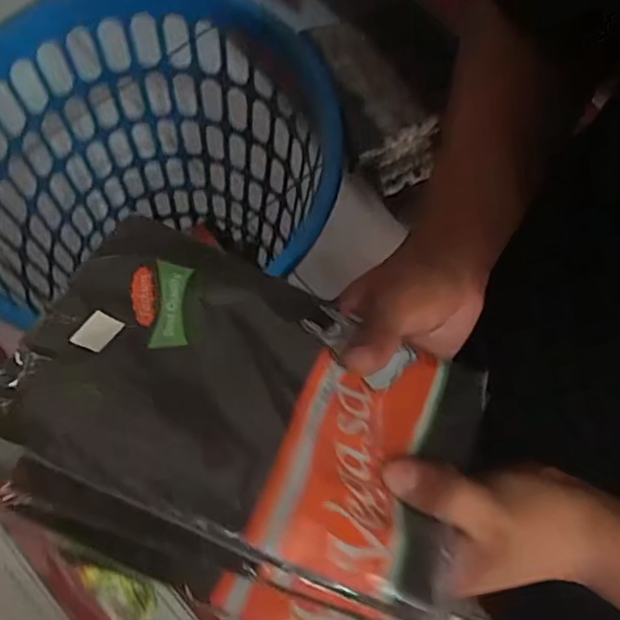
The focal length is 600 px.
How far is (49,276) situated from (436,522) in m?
0.74

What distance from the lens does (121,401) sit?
0.872 ft

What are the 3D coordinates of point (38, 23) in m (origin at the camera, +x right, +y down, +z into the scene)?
(-0.298, -0.306, 0.690)

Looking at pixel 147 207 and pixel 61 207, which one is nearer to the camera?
pixel 61 207

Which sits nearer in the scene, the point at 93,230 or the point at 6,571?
the point at 6,571

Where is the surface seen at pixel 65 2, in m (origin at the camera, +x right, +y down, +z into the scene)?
(-0.267, -0.327, 0.692)

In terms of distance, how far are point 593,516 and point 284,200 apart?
690 mm

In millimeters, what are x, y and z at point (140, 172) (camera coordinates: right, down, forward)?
(-263, -204, 948)

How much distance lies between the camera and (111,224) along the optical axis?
38.57 inches

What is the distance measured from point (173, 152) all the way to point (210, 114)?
0.10 m

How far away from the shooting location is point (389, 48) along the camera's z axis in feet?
4.18

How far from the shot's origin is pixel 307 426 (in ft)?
0.95

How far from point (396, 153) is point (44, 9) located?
0.61 metres

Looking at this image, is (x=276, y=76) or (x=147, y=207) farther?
(x=147, y=207)

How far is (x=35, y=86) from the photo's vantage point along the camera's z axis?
29.20 inches

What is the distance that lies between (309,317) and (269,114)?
21.37 inches

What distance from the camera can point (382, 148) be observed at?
43.45 inches

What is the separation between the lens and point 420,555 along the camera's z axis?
0.27m

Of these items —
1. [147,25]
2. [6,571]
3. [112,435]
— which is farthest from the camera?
[147,25]

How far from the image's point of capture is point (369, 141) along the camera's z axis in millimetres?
1099

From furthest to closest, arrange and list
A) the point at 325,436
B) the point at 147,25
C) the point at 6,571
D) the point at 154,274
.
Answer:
the point at 147,25
the point at 6,571
the point at 154,274
the point at 325,436

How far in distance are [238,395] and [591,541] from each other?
197mm

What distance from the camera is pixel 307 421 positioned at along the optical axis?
29.2cm
